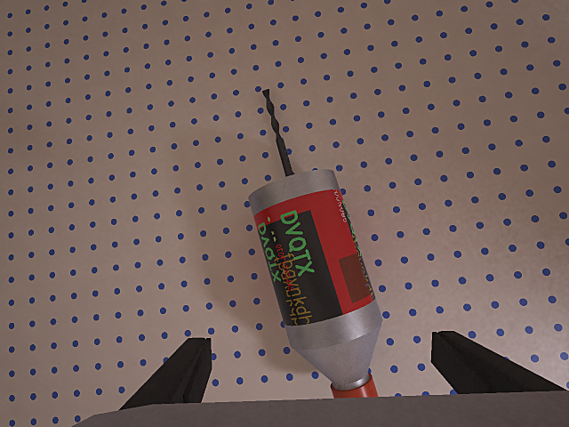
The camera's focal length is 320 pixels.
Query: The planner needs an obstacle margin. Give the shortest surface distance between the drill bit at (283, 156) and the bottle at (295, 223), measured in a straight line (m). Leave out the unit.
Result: 0.012
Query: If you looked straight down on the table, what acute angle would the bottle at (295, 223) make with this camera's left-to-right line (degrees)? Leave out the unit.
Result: 73
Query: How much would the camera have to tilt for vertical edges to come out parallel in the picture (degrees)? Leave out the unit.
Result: 81
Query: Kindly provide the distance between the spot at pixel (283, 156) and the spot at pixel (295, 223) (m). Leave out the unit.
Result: 0.089
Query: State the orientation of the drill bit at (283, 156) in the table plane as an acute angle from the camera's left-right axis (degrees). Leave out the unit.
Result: 75
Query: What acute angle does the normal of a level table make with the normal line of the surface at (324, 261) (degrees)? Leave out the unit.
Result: 13
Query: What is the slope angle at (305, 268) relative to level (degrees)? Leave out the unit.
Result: 10
